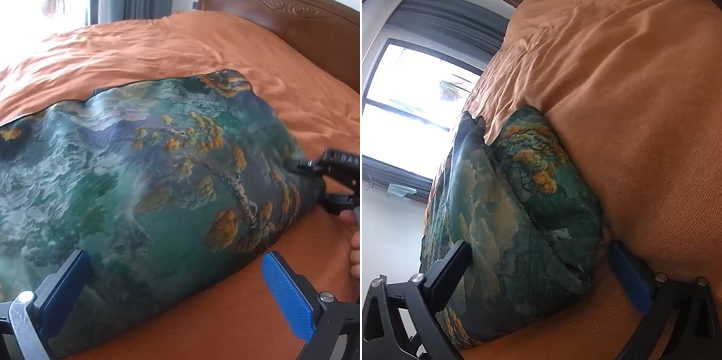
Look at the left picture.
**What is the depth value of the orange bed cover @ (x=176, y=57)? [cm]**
56.3 cm

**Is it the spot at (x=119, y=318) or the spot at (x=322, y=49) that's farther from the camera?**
The spot at (x=322, y=49)

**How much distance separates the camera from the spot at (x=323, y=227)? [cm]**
22.7 cm

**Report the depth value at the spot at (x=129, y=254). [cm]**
13.4 cm

